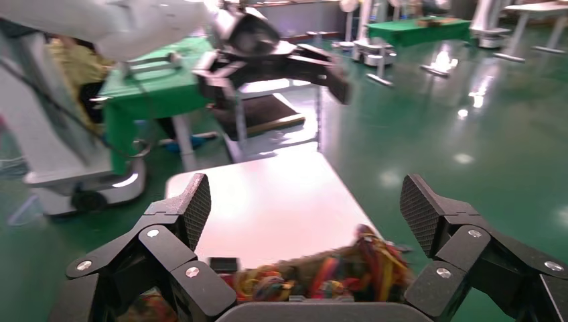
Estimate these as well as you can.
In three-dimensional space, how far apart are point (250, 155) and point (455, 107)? Approximately 247.4 cm.
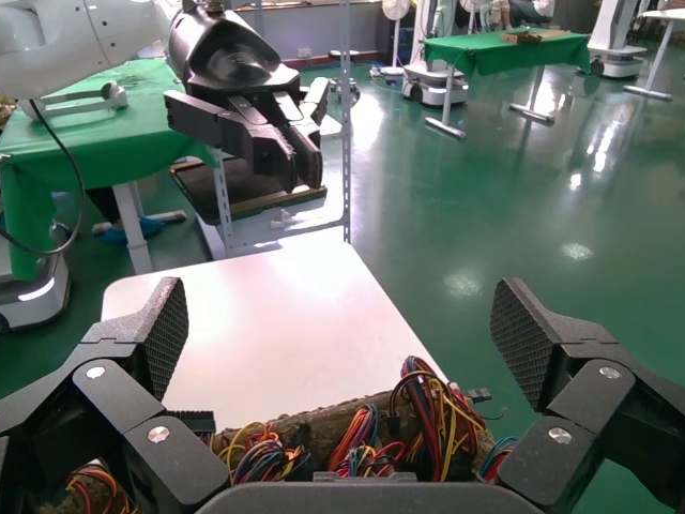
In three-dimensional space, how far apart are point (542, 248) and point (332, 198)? Approximately 115.5 cm.
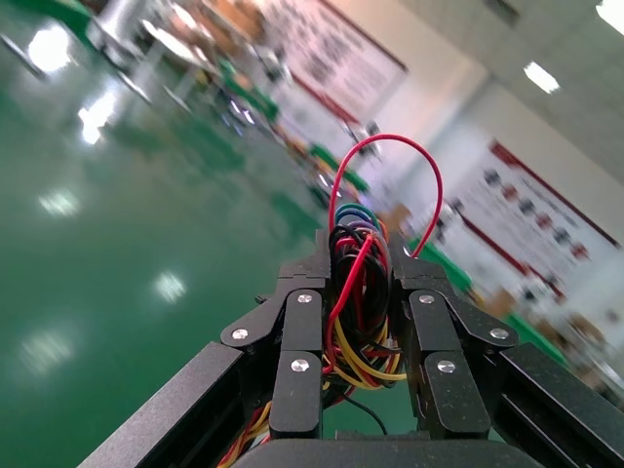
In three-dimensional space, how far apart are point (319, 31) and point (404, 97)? Approximately 139.6 cm.
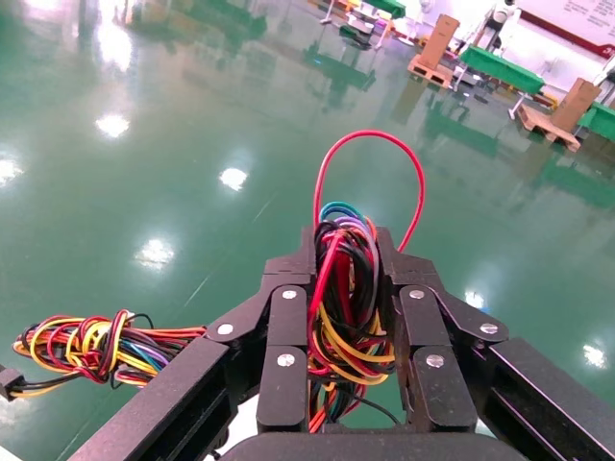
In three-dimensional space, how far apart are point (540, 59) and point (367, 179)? Approximately 345.0 cm.
